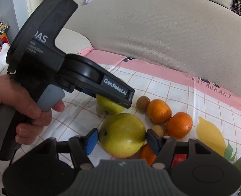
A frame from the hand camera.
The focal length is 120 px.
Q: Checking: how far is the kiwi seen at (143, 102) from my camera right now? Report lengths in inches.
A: Somewhere near 9.0 in.
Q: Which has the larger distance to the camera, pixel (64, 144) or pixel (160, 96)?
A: Pixel (160, 96) is the farther one.
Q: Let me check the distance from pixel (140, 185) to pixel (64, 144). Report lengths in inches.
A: 2.6 in
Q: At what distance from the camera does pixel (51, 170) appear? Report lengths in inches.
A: I'd say 1.9 in.
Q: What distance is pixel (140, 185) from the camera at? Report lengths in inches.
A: It's roughly 1.5 in from the lens.
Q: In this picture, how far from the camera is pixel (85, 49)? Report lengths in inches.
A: 19.1 in from the camera.
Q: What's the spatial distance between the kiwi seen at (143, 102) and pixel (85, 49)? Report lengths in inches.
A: 15.2 in or so.
